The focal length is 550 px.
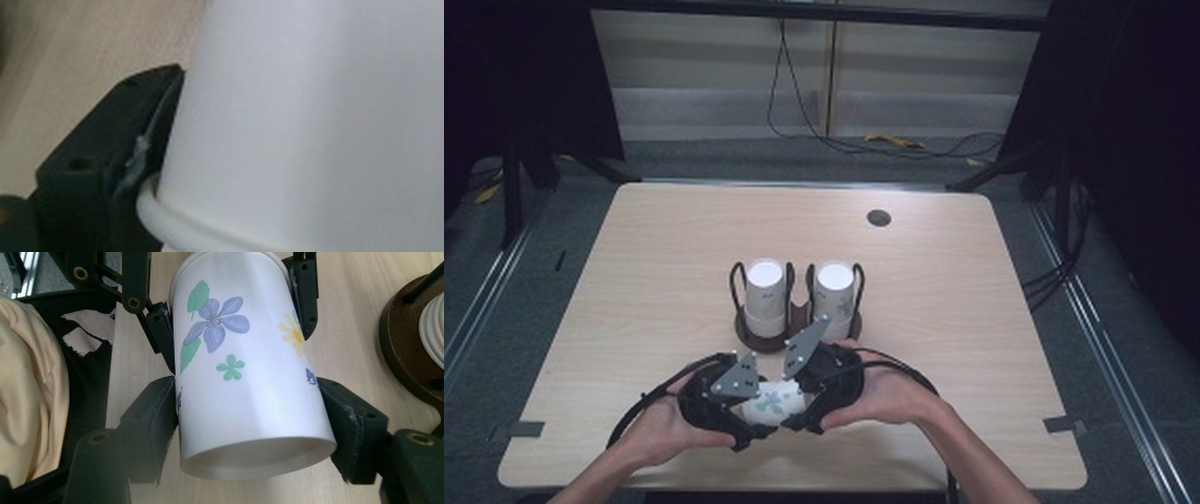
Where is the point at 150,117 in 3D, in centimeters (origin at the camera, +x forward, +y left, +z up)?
(7.7, 0.9, 0.1)

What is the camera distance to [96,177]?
6.2 centimetres

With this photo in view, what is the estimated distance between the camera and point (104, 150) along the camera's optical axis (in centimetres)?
6.8

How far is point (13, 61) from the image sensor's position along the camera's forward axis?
16.4 centimetres

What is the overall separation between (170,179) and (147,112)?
0.71 inches

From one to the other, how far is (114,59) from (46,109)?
2.2cm

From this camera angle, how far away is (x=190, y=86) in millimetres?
62

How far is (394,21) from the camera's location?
0.047m

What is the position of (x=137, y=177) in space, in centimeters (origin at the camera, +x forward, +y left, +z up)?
(6.8, 1.0, -0.6)

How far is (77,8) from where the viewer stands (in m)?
0.165

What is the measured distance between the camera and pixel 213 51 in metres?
0.059

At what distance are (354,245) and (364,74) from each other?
0.048ft

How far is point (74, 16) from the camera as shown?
16.5 cm

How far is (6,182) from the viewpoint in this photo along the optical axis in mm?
153

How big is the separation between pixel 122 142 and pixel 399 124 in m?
0.035

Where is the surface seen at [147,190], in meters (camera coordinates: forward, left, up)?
(0.067, 0.008, -0.007)
